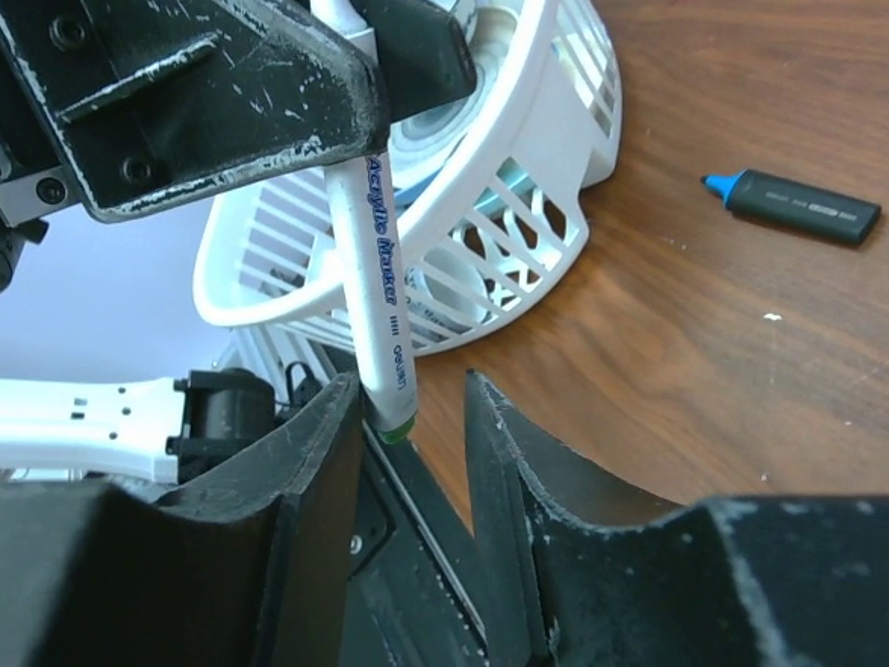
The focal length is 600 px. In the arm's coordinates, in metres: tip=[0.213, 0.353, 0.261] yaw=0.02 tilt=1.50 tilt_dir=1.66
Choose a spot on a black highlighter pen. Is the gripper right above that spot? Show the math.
Black highlighter pen: at (762, 196)
Going straight down, the gripper lands at: (735, 548)
Gap right in the image ~ 0.074 m
Gap up in the image ~ 0.179 m
Image right, in the arm's axes = (cos(yaw), sin(yaw)) = (cos(0.02), sin(0.02)) = (1.000, 0.020)
Image up, in the arm's axes = (-sin(yaw), cos(yaw)) = (-0.020, 1.000)
Move = gap right * image right + gap up * image up = 0.074 * (1.000, 0.020) + 0.179 * (-0.020, 1.000) = (0.070, 0.180) m
New position = tip + move = (0.213, 0.353) + (0.070, 0.180) = (0.283, 0.533) m
Distance to move = sqrt(0.070**2 + 0.180**2) = 0.193 m
Lined up (within 0.02 m)? 0.193 >= 0.02, so no
